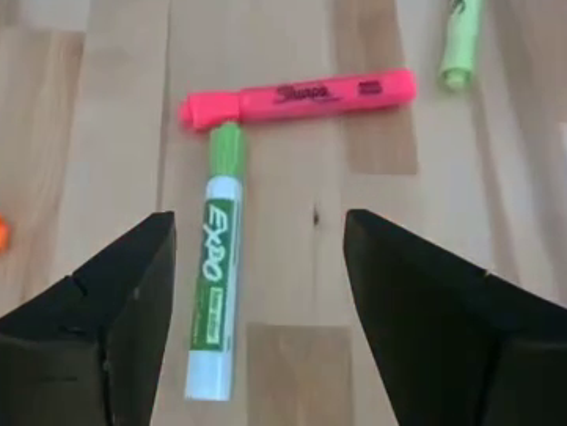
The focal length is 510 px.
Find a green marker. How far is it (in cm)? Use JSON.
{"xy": [209, 360], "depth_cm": 19.9}
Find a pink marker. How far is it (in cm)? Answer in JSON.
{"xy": [338, 95], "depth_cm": 25.3}
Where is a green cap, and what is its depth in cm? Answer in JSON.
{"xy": [226, 150], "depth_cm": 23.8}
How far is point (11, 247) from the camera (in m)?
0.225
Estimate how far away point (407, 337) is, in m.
0.080
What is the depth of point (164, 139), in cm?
25.3
